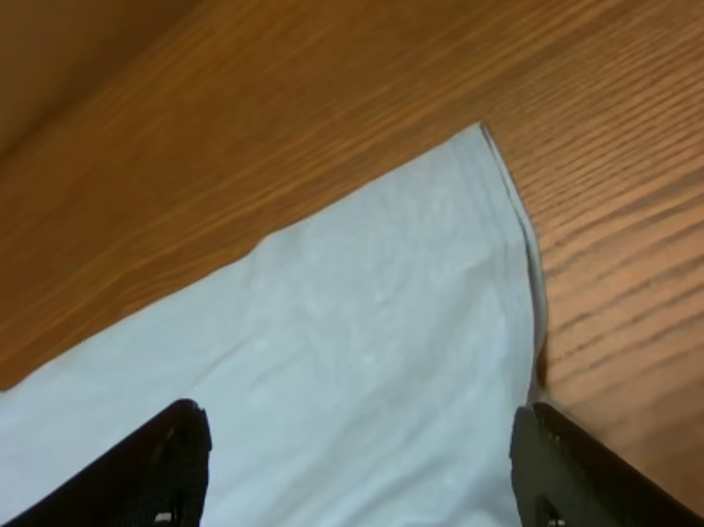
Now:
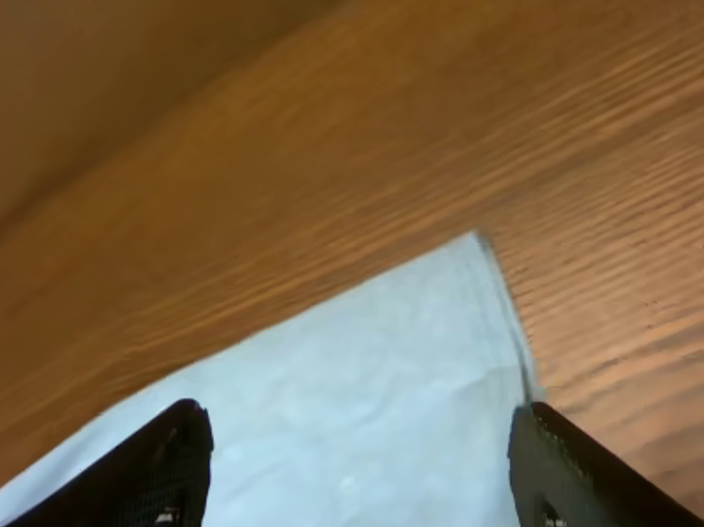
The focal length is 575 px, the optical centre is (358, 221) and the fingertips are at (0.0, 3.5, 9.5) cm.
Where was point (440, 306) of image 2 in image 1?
[447, 197]
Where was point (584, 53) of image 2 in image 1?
out of view
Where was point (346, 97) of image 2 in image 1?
[333, 8]
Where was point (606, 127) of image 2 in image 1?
[581, 16]
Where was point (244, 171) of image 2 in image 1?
[238, 86]
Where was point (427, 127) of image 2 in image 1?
[413, 30]
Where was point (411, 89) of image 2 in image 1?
out of view
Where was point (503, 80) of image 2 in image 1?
out of view
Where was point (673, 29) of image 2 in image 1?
out of view
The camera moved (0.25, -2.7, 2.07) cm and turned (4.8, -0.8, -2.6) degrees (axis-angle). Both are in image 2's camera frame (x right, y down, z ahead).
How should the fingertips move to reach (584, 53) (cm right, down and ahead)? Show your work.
Match in image 1: out of view, so can't triangulate
Depth ≈ 26.6 cm
Right of the camera = (x - centre x) · depth / focal length = (584 - 358) · 26.6 / 575 = 10.5 cm
Down from the camera = (y - centre y) · depth / focal length = (53 - 221) · 26.6 / 575 = -7.8 cm
Offset = (right, down, depth) - fingertips = (10.5, -7.8, 26.6) - (0.0, 3.5, 9.5) = (10.5, -11.3, 17.1) cm
Between the fingers? no
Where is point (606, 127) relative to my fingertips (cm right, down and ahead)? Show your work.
Match in image 1: (581, 16)
Lens distortion: small
Corrected for the turn = (581, 16) rotated by (-4.8, 0.8, 2.6) degrees = (592, 78)
Disparity in y = 78 - 127 = -49 px
Pixels from centre = 78 - 221 = -143 px
Depth = (focal length · move down - pixels from centre · move ahead) / disparity = (575 · (-2.7) - (-143) · 2.07) / (-49) = (-1552.5 - (-296.01)) / (-49) = -1256.49 / (-49) = 25.6 cm
Right of the camera = (x - centre x) · depth / focal length = (606 - 358) · 25.6 / 575 = 11.0 cm
Down from the camera = (y - centre y) · depth / focal length = (127 - 221) · 25.6 / 575 = -4.2 cm
Offset = (right, down, depth) - fingertips = (11.0, -4.2, 25.6) - (0.0, 3.5, 9.5) = (11.0, -7.7, 16.1) cm
Between the fingers? no
